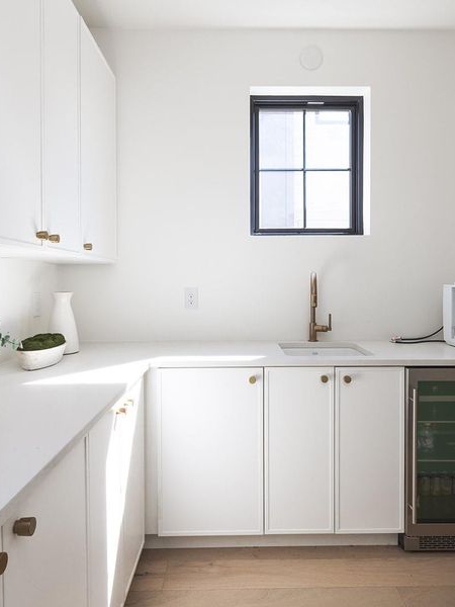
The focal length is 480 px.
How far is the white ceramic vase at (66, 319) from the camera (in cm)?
231.1
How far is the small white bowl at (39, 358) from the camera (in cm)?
187.7
